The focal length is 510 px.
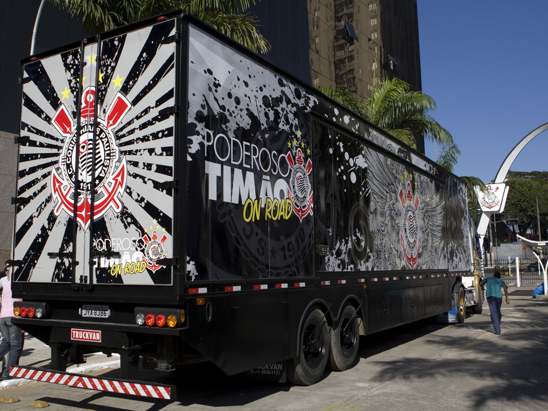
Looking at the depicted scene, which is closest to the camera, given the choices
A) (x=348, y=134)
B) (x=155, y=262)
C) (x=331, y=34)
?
(x=155, y=262)

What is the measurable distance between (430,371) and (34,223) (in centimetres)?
634

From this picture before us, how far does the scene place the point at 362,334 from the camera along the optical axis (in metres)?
8.67

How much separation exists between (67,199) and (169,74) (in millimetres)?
1924

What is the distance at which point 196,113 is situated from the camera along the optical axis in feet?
17.7

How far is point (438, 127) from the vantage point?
2036cm

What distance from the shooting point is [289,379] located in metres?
7.02

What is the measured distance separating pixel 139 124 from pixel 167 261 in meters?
1.54

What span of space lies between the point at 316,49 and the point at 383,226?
19.9 metres

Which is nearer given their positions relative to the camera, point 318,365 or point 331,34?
point 318,365

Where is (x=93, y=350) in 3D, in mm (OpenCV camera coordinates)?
(-2085, 1672, 5858)

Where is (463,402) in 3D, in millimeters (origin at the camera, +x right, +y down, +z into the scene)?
(2338, 2431, 6387)

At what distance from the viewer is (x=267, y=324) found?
6176mm

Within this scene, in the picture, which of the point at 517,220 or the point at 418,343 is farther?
the point at 517,220

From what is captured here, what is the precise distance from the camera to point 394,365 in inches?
348

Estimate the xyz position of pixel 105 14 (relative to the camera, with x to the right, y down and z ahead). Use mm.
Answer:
(-3836, -4344, 11538)

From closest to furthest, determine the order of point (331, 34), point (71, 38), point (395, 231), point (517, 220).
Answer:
point (395, 231), point (71, 38), point (331, 34), point (517, 220)

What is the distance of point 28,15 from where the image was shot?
1469cm

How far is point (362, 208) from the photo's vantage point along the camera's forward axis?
9.11 meters

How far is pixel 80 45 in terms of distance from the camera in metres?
5.97

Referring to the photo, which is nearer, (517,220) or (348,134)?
(348,134)

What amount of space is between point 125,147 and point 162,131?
0.54 metres

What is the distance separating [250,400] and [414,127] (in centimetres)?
1590
